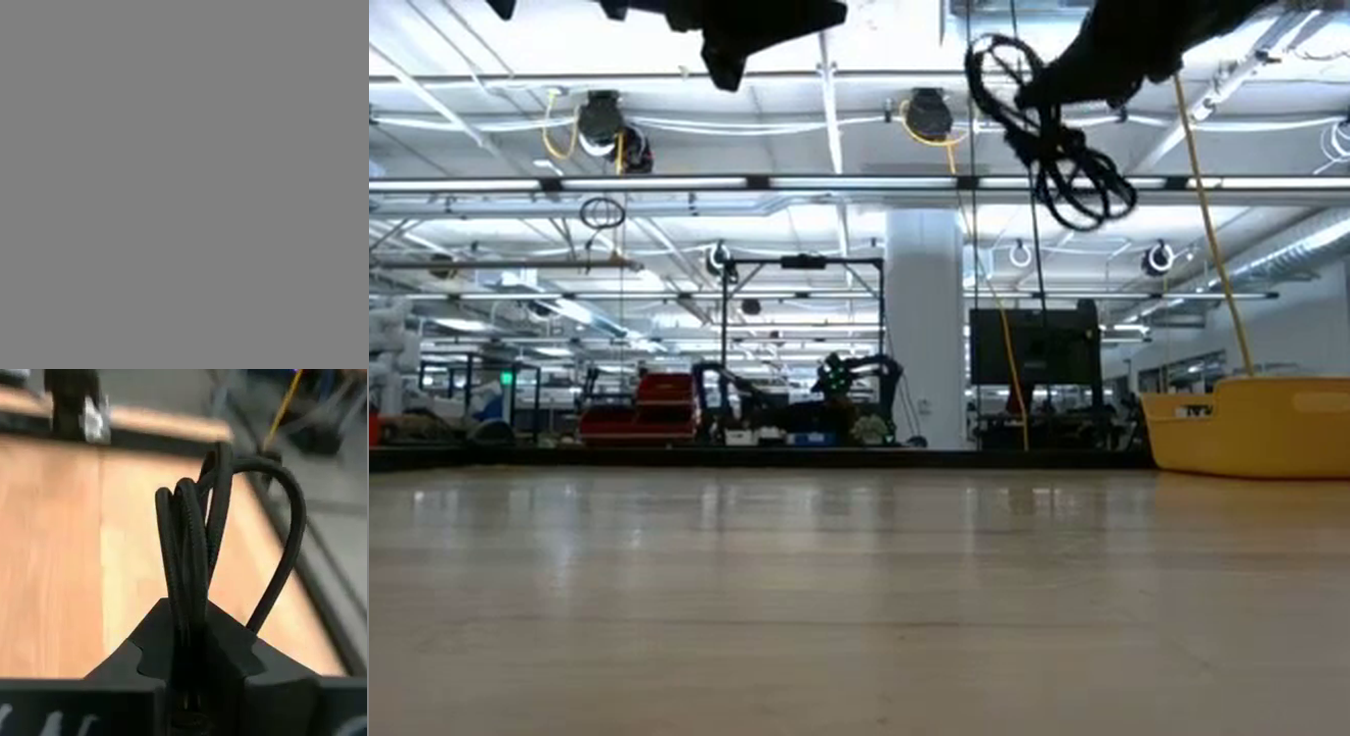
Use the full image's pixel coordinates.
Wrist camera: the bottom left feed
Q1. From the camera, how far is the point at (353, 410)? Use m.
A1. 2.923 m.

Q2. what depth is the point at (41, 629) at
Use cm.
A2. 34.1 cm.

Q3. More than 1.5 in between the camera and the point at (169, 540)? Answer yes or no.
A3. Yes.

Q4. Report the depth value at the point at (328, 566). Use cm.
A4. 191.9 cm.

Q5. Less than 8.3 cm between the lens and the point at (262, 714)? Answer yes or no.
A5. Yes.

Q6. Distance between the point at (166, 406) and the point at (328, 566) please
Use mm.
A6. 1784 mm.

